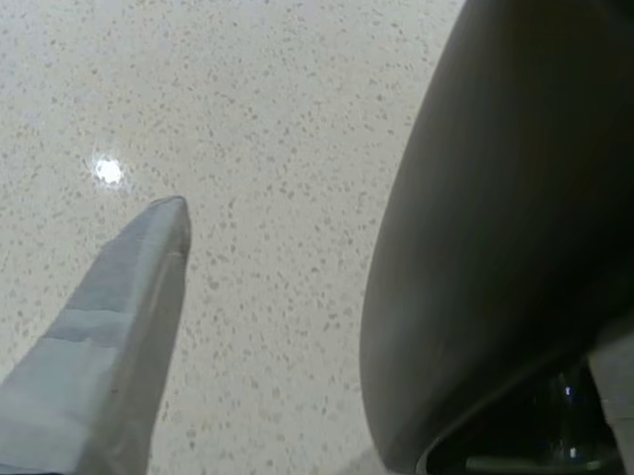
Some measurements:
(1) Report the depth value at pixel (97, 201).
Solution: ~0.332 meters
(2) Report the depth value at pixel (311, 9).
Solution: ~0.398 meters
(3) Report the depth value at pixel (298, 57).
Solution: ~0.378 meters
(4) Report the depth value at pixel (18, 223).
Solution: ~0.327 meters
